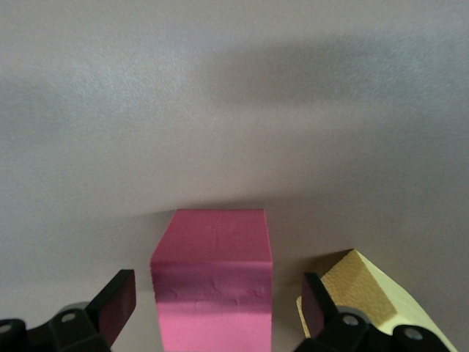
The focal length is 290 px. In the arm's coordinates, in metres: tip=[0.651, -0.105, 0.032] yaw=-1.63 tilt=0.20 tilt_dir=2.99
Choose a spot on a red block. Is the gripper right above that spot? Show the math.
Red block: pixel (214, 281)
Going straight down, the gripper lands at: (219, 286)
Offset right in the picture ≈ 0.001 m
Offset up in the picture ≈ 0.020 m
Picture right, in the arm's axes = (cos(yaw), sin(yaw)) = (cos(-1.63), sin(-1.63)) = (-0.059, -0.998)
Picture up, in the arm's axes = (-sin(yaw), cos(yaw)) = (0.998, -0.059)
Move = offset right × picture right + offset up × picture up = 0.001 × (-0.059, -0.998) + 0.020 × (0.998, -0.059) = (0.020, -0.002) m
Goal = tip + move = (0.651, -0.105) + (0.020, -0.002) = (0.671, -0.107) m
Distance to move = √(0.020² + (-0.002)²) = 0.02010 m
Lined up (within 0.02 m)? 0.02010 ≥ 0.02, so no
